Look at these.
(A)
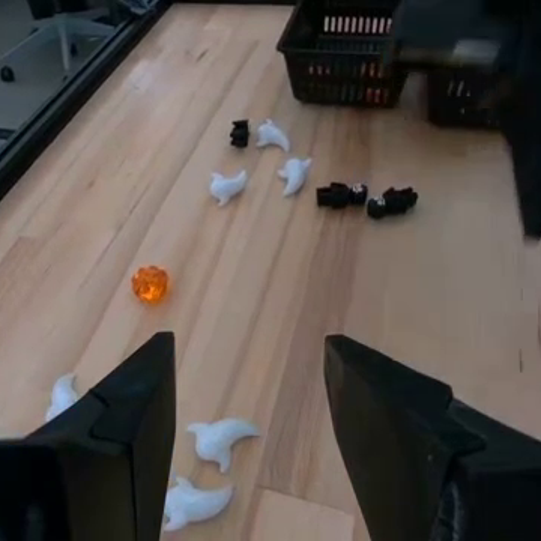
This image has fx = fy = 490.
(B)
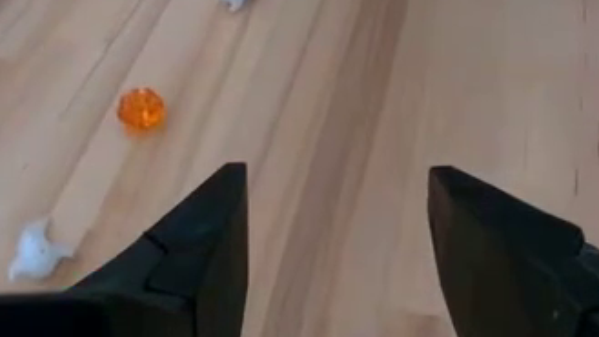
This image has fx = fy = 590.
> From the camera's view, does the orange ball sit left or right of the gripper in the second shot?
Left.
